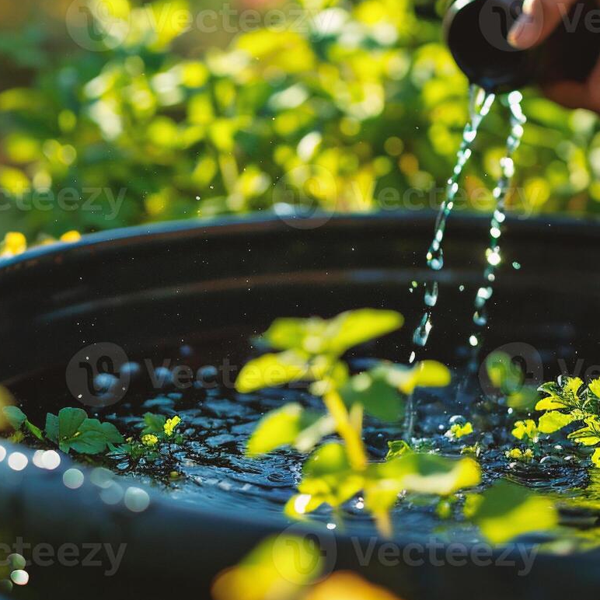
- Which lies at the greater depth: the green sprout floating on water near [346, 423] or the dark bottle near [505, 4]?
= dark bottle
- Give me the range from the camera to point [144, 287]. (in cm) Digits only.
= 88.1
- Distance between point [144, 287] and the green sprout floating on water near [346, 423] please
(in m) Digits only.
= 0.315
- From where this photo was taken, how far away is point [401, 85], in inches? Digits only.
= 48.4
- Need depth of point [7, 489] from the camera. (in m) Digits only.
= 0.574
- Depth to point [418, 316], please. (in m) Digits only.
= 0.967
